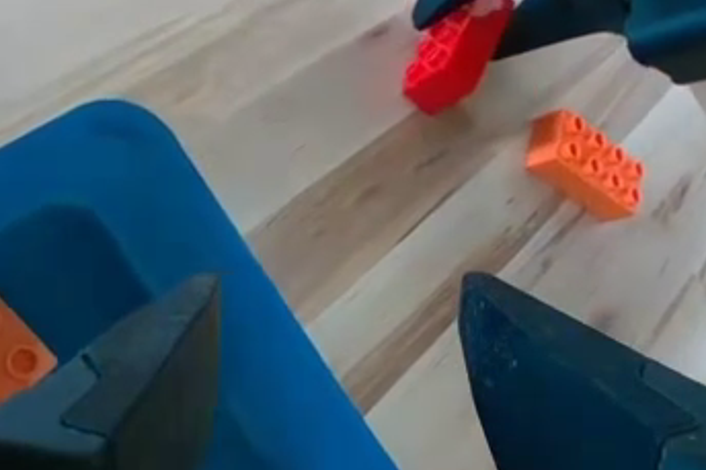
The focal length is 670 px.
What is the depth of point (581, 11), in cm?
28.6
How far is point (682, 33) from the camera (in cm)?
23.7
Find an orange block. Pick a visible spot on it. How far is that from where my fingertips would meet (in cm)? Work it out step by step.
Where the fingertips would meet: pixel (353, 307), depth ≈ 11.0 cm
Orange block: pixel (577, 161), depth ≈ 33.5 cm
Ahead = object depth - fingertip depth = 33.5 - 11.0 = 22.5 cm
Right of the fingertips ≈ 13.5 cm
Down from the fingertips ≈ -3.4 cm
Distance = √(ahead² + right² + down²) = √(22.5² + 13.5² + (-3.4)²) = 26.5 cm
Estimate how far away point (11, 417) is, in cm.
6.1
